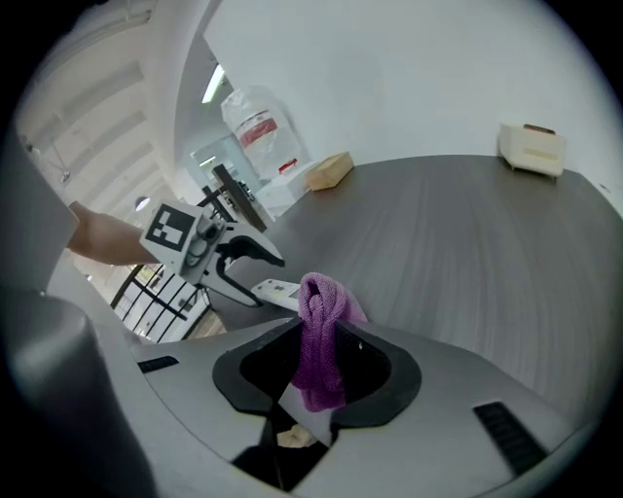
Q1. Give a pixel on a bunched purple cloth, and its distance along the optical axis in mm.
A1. (321, 322), 98 mm

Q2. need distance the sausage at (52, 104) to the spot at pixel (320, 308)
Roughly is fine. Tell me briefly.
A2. I don't see a sausage.

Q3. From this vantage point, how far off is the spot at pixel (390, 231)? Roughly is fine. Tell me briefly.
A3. The depth is 258 mm.

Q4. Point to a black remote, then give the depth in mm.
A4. I don't see any black remote in this image.

